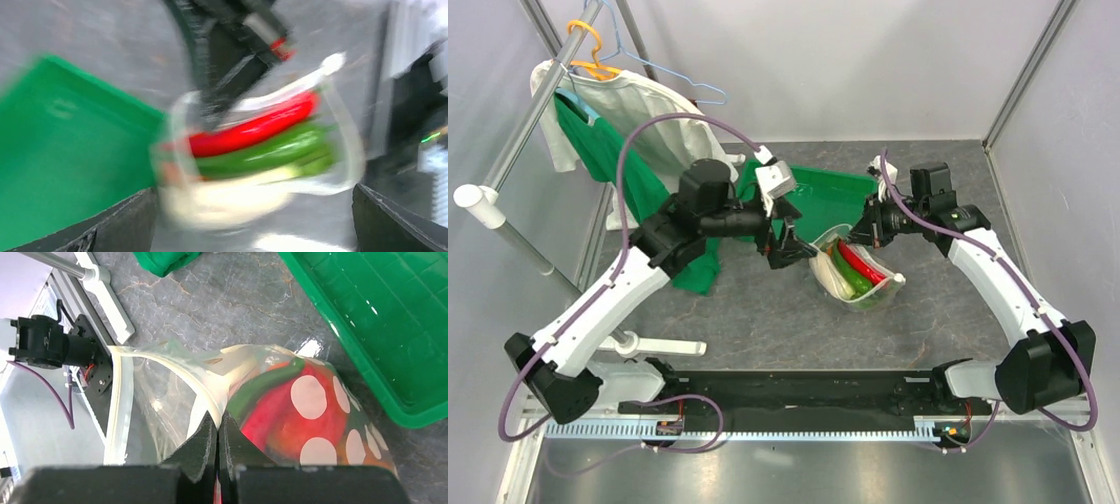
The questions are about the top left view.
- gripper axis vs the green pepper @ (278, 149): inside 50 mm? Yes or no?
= no
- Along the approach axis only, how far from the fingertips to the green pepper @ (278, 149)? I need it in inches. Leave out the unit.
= 4.5
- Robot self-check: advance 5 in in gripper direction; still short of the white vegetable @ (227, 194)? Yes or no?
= no
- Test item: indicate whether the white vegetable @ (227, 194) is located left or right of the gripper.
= left
